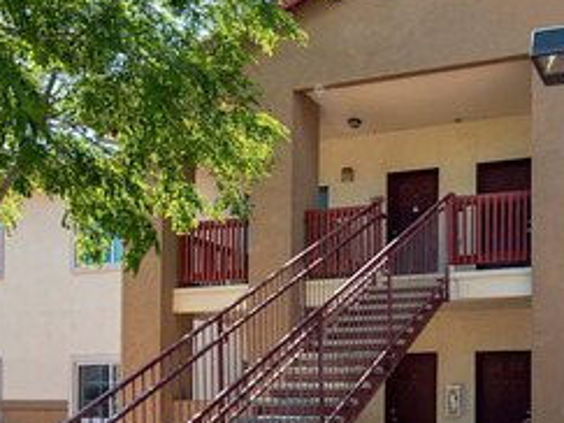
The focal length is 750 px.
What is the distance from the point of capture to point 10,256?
1846 centimetres

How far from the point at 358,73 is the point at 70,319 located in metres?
9.15

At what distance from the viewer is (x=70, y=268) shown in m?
17.4

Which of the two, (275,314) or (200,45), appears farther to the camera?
(275,314)

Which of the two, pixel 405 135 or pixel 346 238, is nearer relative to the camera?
pixel 346 238

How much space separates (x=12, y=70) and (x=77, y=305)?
37.2ft

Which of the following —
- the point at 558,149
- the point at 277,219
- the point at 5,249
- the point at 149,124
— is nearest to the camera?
the point at 149,124

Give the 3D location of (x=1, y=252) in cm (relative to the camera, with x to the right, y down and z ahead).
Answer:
(-597, 101, 1866)

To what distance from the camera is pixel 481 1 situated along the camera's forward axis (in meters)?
10.5

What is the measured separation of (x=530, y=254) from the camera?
10.3m

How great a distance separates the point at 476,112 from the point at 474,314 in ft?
11.0

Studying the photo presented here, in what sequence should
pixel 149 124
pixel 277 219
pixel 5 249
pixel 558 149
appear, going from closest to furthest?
pixel 149 124 → pixel 558 149 → pixel 277 219 → pixel 5 249

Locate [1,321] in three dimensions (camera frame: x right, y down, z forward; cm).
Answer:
(-598, 253, 1840)

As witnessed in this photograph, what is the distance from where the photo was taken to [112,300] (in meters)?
16.7

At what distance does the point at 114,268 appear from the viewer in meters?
16.7

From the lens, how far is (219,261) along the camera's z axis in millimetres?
12443

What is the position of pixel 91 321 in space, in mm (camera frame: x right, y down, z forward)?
(-3820, 2362, 16952)

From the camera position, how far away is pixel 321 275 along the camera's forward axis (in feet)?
37.5

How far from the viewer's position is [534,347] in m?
9.26

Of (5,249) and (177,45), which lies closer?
(177,45)

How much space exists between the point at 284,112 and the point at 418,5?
8.36 ft

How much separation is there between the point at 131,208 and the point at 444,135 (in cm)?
688

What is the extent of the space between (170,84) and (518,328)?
7.12 meters
